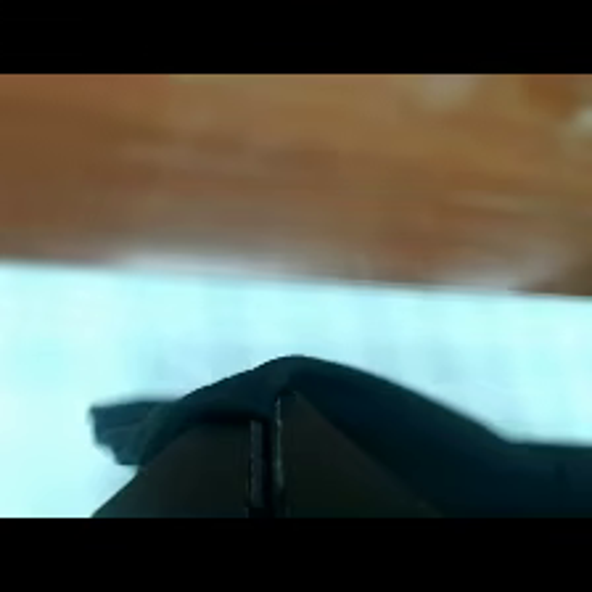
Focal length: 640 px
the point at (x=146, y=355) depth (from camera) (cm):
50
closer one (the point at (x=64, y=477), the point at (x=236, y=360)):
point at (x=64, y=477)
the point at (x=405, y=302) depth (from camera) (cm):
64
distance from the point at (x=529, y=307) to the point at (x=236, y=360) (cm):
38
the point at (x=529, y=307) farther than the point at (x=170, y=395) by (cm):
23
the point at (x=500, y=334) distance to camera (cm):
69
